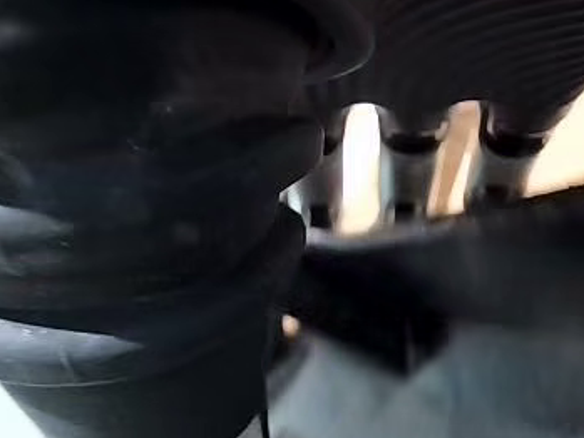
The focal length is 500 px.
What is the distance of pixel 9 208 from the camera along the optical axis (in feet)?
0.173

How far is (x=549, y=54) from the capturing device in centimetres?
8.5

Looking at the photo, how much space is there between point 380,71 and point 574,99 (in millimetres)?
42

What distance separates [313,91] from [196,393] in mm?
55

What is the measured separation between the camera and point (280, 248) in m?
0.071

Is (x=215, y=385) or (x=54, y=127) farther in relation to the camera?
(x=215, y=385)

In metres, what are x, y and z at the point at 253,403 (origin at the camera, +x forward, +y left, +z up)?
(0.082, 0.007, -0.031)

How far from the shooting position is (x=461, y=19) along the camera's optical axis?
7.8 cm

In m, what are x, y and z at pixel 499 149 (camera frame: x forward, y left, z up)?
(0.125, -0.051, 0.017)

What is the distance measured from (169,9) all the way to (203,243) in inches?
0.90

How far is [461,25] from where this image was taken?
7.9cm

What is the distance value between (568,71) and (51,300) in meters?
0.088

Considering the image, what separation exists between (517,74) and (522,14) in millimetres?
16

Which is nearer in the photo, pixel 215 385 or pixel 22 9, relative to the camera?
pixel 22 9

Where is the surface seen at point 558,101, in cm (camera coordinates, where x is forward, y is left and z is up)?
(10.0, -5.1, 2.2)

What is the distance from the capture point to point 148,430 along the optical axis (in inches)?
2.74

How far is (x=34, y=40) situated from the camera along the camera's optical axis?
45 mm

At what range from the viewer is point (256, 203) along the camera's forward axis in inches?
2.47

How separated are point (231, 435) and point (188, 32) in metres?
0.059

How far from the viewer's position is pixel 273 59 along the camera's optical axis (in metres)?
0.058
